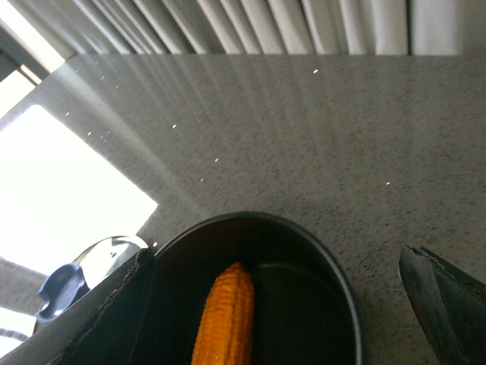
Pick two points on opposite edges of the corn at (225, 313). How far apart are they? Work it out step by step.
Real size ≈ 4.3 cm
Edges: (203, 312), (252, 316)
Size in the image = √((252 - 203)² + (316 - 312)²) = 49 px
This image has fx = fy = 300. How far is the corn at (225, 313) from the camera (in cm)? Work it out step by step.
Distance = focal length × real size / size in the image = 300 × 4.3 / 49 = 26.3 cm
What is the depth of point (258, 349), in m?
0.258
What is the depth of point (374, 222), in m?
0.287
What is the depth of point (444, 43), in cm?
35.7
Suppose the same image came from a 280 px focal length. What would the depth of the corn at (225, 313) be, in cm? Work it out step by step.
Distance = focal length × real size / size in the image = 280 × 4.3 / 49 = 24.6 cm
